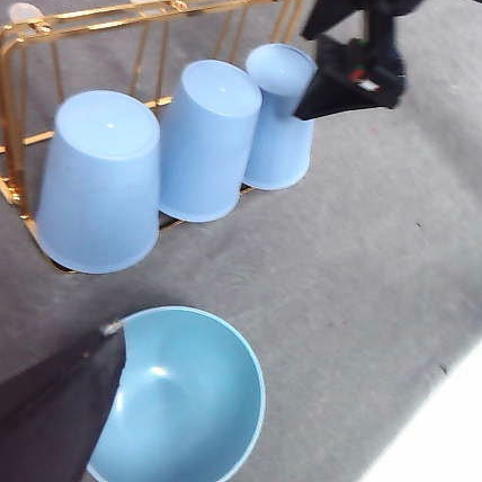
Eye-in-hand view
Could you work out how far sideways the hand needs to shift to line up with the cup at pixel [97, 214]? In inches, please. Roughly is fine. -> 5 inches left
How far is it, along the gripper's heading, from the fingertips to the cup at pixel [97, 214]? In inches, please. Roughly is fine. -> 8 inches
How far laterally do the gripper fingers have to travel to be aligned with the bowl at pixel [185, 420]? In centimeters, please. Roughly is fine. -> 9 centimeters left
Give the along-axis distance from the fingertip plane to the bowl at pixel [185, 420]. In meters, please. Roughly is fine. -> 0.18 meters
